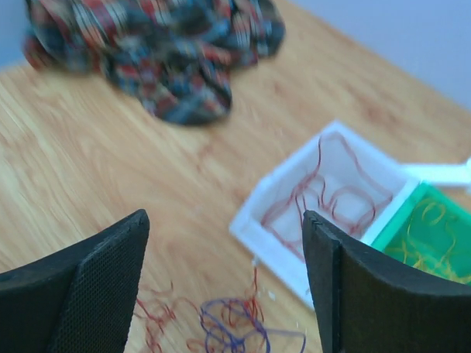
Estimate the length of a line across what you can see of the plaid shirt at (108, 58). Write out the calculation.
Real span ~ 35.6 cm
Opposite edges: (26, 58), (258, 58)
Apparent span = 258 - 26 = 232 px
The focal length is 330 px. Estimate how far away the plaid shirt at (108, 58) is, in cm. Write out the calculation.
Depth = focal length * real span / apparent span = 330 * 35.6 / 232 = 50.6 cm
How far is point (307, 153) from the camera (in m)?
0.38
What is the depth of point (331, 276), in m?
0.10
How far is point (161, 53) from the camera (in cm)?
47.6
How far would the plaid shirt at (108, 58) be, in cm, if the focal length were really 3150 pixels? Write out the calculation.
Depth = focal length * real span / apparent span = 3150 * 35.6 / 232 = 483.4 cm
